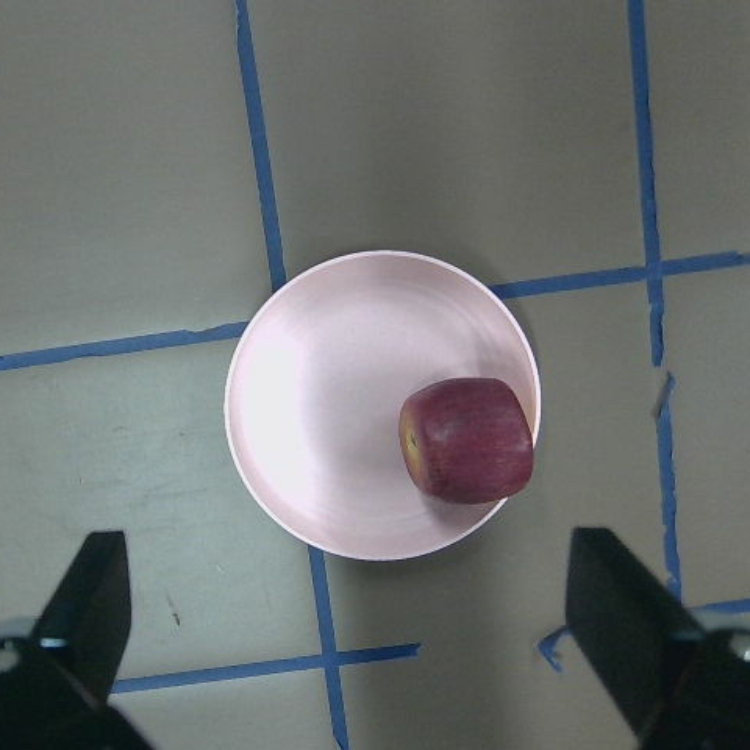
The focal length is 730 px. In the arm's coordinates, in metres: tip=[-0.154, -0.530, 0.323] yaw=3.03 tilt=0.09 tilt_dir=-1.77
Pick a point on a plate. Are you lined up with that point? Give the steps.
Plate: at (313, 405)
Where the gripper would land: (319, 376)
Error right in the image ≈ -0.005 m
Error up in the image ≈ -0.020 m
Image right, in the arm's axes = (cos(yaw), sin(yaw)) = (cos(3.03), sin(3.03)) = (-0.994, 0.111)
Image up, in the arm's axes = (-sin(yaw), cos(yaw)) = (-0.111, -0.994)
Move = error right * image right + error up * image up = -0.005 * (-0.994, 0.111) + (-0.020) * (-0.111, -0.994) = (0.007, 0.019) m
Target = tip + move = (-0.154, -0.530) + (0.007, 0.019) = (-0.147, -0.511) m
Length of the move = sqrt(0.007^2 + 0.019^2) = 0.02025 m
Lined up (within 0.02 m)? 0.02025 >= 0.02, so no
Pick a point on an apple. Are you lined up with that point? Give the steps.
Apple: at (466, 441)
Where the gripper would land: (319, 376)
Error right in the image ≈ 0.080 m
Error up in the image ≈ -0.029 m
Image right, in the arm's axes = (cos(yaw), sin(yaw)) = (cos(3.03), sin(3.03)) = (-0.994, 0.111)
Image up, in the arm's axes = (-sin(yaw), cos(yaw)) = (-0.111, -0.994)
Move = error right * image right + error up * image up = 0.080 * (-0.994, 0.111) + (-0.029) * (-0.111, -0.994) = (-0.076, 0.038) m
Target = tip + move = (-0.154, -0.530) + (-0.076, 0.038) = (-0.230, -0.492) m
Length of the move = sqrt((-0.076)^2 + 0.038^2) = 0.085 m
Lined up (within 0.02 m)? 0.085 >= 0.02, so no
